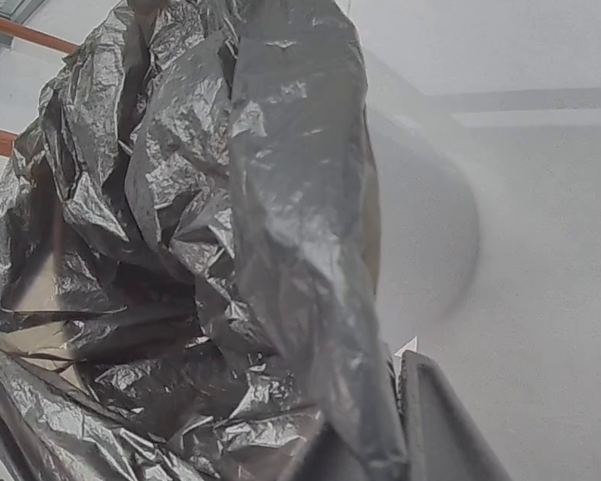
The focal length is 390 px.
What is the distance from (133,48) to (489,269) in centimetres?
29.0

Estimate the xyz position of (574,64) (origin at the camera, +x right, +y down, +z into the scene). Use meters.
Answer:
(0.214, -0.135, 0.240)

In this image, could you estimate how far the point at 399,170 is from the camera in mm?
344

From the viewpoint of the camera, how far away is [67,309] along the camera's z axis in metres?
0.170

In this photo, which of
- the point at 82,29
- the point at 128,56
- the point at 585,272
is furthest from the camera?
the point at 82,29

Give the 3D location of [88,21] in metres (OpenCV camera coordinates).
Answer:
(-0.583, -0.531, 0.898)

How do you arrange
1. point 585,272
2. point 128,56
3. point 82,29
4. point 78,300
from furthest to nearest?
point 82,29 → point 585,272 → point 78,300 → point 128,56

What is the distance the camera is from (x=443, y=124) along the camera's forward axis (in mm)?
316

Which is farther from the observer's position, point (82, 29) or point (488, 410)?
point (82, 29)

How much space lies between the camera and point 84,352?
16.8 centimetres

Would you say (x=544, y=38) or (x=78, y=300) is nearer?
(x=78, y=300)

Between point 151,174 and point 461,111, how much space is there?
0.920ft

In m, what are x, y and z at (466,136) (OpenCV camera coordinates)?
(0.139, -0.085, 0.304)

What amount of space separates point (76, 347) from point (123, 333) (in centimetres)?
2.3

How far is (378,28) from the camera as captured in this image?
352 mm

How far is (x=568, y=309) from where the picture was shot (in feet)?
0.849

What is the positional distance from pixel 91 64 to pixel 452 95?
285mm

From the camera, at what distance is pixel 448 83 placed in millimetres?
311

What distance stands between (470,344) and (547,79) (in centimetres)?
23.1

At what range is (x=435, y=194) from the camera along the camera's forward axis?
1.066 feet

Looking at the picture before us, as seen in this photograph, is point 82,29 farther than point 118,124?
Yes

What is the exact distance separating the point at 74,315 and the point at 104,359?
22 mm

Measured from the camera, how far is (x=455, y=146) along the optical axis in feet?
1.022
